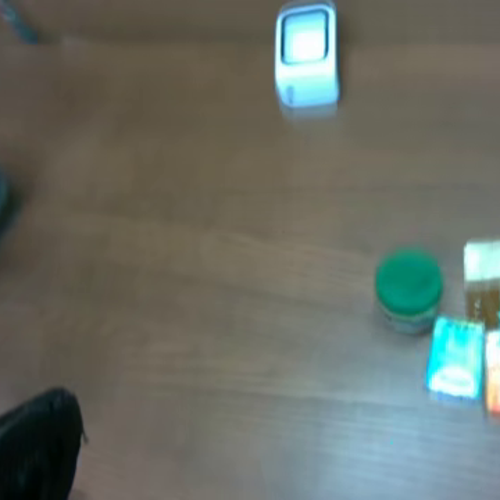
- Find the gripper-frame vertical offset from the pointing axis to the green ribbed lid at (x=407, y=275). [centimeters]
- Down 13.7 cm
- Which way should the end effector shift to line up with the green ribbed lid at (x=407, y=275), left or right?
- Right
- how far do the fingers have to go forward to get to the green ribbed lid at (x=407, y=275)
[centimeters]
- 32.1 cm
